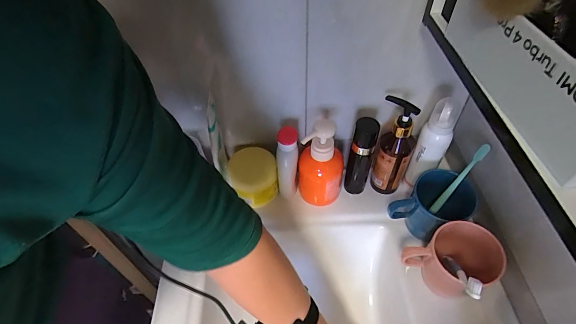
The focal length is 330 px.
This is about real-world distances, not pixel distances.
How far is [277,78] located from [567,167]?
1.177 ft

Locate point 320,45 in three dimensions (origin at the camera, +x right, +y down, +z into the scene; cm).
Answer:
(4.8, -16.8, 47.9)

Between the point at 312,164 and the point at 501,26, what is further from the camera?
the point at 312,164

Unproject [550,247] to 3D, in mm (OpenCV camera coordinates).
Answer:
(328, 106, 415)

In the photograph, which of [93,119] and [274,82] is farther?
[274,82]

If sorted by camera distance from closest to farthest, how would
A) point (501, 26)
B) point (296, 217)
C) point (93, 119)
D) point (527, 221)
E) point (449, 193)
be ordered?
point (93, 119)
point (501, 26)
point (527, 221)
point (449, 193)
point (296, 217)

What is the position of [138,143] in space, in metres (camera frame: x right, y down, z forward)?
(-0.094, -0.011, 0.208)

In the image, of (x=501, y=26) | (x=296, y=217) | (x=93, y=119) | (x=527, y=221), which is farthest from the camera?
(x=296, y=217)

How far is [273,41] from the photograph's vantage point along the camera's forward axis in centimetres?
44.1

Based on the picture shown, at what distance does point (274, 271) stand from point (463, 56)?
297 mm

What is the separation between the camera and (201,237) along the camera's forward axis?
0.287 meters

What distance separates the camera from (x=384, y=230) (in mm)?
546

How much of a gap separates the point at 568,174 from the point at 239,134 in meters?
0.435

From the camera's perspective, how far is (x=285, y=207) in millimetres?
570

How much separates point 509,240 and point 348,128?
0.275m

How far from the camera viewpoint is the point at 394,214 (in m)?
0.494

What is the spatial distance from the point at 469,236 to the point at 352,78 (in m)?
0.269

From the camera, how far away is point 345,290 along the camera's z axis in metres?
0.562

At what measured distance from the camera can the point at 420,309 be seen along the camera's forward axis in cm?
49.1

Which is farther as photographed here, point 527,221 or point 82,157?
point 527,221

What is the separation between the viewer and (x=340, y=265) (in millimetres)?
555

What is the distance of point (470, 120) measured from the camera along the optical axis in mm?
471

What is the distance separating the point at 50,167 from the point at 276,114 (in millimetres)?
379
